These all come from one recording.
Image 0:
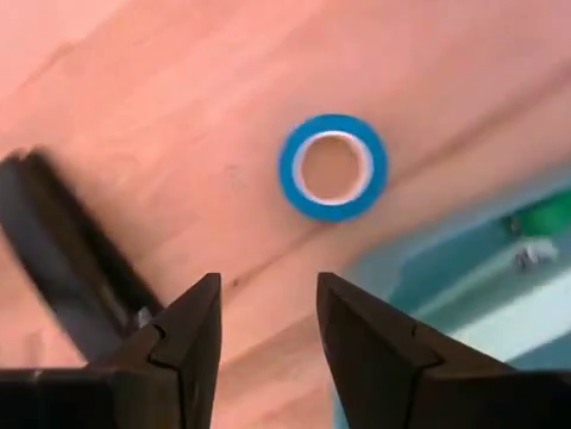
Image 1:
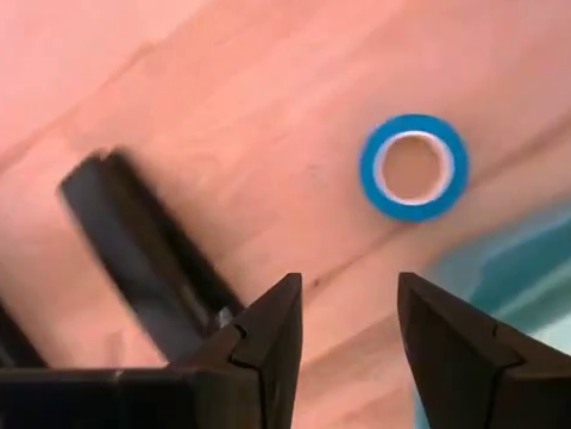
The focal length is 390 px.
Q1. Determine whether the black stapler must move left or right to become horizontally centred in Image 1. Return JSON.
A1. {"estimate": "right"}

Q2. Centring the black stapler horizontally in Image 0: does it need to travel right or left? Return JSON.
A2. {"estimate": "right"}

